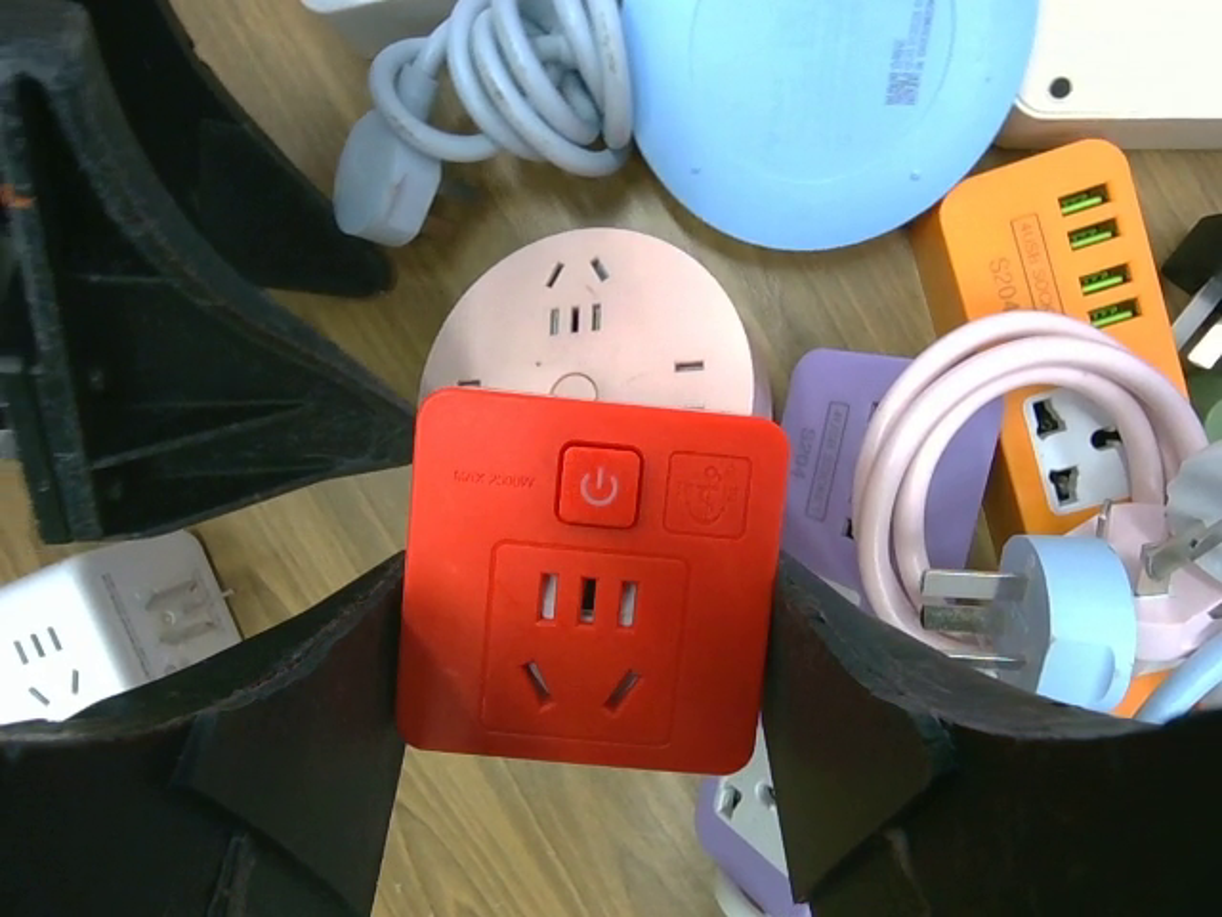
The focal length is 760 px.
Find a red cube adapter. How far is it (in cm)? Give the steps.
Position in the image: (596, 539)
Endpoints: (407, 565), (770, 598)
Span in the image = √((770 − 407)² + (598 − 565)²) = 364 px
True span ≈ 5.7 cm
Depth = focal length × true span / span in the image = 760 × 5.7 / 364 = 11.9 cm
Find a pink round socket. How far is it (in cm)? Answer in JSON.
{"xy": [592, 314], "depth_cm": 21.1}
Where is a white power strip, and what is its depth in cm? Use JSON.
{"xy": [1121, 71], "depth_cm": 19.2}
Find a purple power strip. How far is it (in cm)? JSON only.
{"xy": [837, 386], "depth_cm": 20.6}
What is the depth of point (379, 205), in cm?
21.6
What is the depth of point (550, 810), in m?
0.27
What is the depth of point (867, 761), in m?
0.07
